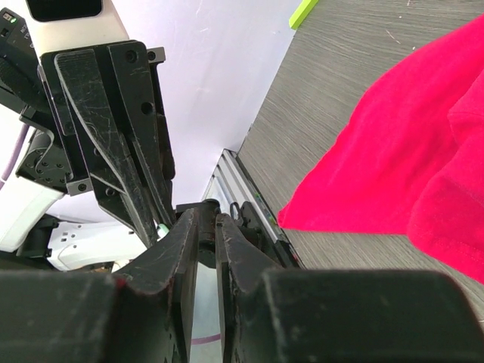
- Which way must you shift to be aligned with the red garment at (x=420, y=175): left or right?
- Right, as far as I can tell.
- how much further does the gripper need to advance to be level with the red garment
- I'd say 11.7 cm.
